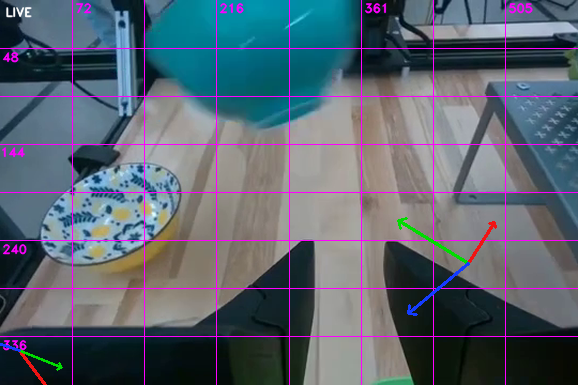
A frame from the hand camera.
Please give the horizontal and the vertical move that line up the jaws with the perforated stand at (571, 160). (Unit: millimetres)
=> Right by 150 mm / up by 1 mm
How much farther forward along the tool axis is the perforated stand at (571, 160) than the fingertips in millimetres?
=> 115 mm
